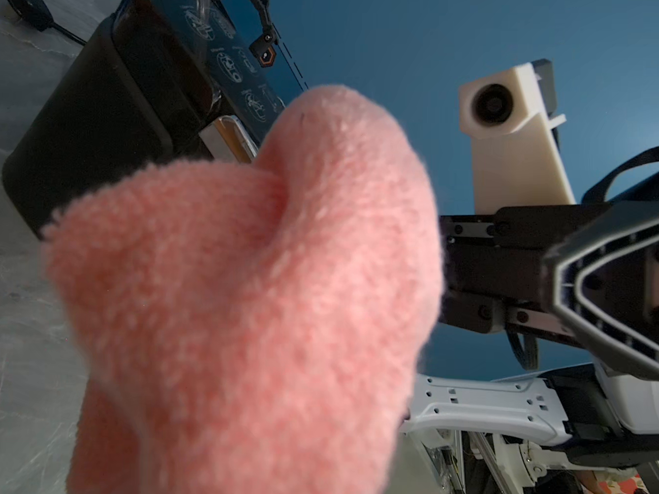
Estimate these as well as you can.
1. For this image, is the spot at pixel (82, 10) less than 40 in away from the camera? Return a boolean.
true
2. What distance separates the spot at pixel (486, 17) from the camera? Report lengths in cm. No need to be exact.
57
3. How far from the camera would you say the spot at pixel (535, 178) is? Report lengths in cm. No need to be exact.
21
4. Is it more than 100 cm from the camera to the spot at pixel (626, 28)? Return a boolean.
false
